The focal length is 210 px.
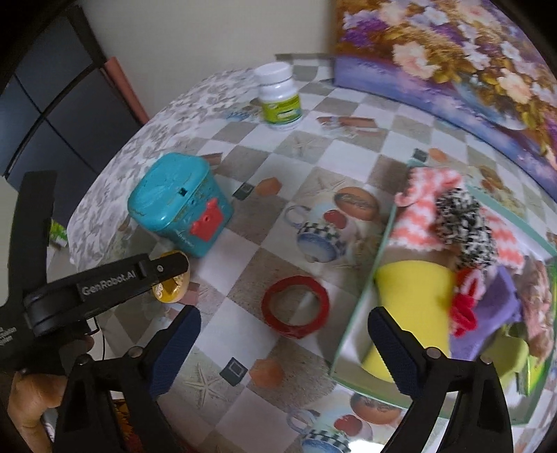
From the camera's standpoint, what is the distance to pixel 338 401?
0.14m

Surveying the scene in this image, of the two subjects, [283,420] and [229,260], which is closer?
[283,420]

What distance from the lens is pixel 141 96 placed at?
0.91 m

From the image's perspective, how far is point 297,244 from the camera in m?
0.21

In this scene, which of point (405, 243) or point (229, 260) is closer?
point (405, 243)

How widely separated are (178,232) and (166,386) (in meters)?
0.14

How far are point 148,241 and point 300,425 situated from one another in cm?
28.6

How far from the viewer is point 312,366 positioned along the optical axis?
16.2 centimetres

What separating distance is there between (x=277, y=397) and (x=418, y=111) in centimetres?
46.5

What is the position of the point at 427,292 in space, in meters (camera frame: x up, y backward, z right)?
(-0.036, -0.135, 0.112)

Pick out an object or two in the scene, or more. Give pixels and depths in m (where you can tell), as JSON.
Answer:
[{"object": "pink-and-white cloth", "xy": [428, 188], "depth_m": 0.156}, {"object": "white pill bottle", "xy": [280, 98], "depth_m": 0.238}, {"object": "yellow sponge", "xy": [411, 303], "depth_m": 0.136}, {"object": "flower painting", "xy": [453, 52]}, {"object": "spotted scrunchie", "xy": [463, 223], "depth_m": 0.127}, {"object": "gold disc", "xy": [172, 291], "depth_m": 0.168}]

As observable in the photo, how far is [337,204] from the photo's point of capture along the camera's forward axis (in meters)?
0.22

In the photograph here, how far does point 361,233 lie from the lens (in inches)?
8.00

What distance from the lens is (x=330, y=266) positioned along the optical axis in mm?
197

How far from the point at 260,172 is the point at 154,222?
0.15 meters

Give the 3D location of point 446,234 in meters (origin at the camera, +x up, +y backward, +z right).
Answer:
(0.010, -0.150, 0.146)

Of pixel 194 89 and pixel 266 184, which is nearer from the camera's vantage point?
pixel 266 184

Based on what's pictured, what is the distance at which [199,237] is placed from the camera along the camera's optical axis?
202 millimetres
